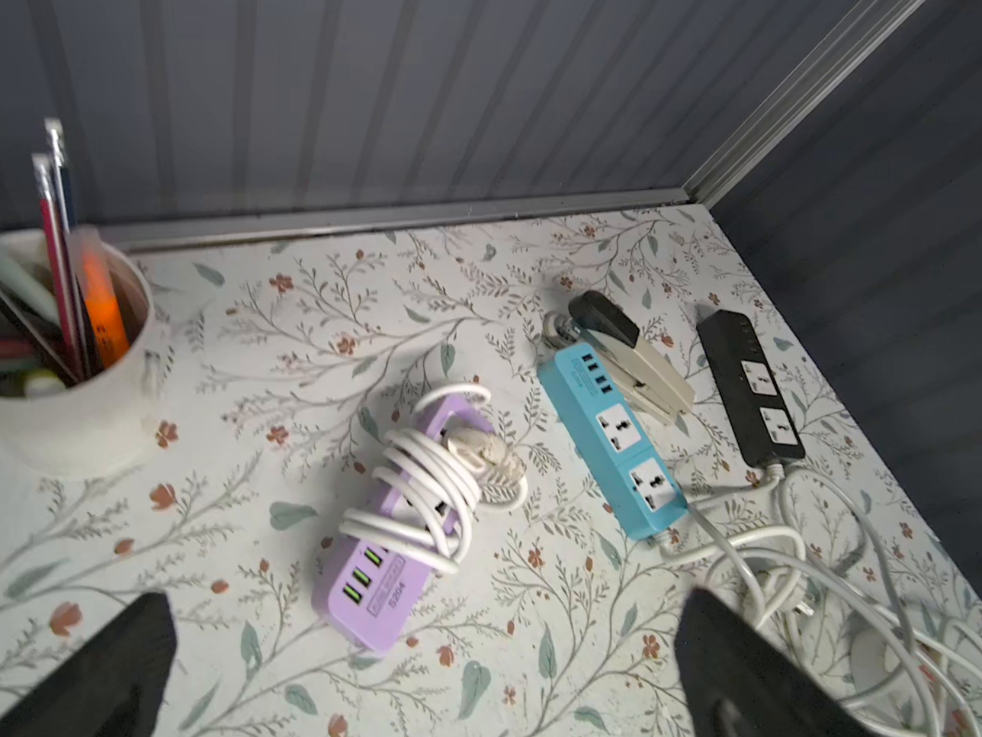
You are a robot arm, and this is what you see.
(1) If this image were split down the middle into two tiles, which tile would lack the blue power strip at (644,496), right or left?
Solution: Left.
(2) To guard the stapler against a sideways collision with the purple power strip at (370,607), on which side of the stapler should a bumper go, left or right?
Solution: Left.
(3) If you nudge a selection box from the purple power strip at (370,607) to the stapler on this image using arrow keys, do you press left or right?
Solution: Right.
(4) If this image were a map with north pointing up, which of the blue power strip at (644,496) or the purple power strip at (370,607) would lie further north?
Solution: The blue power strip.
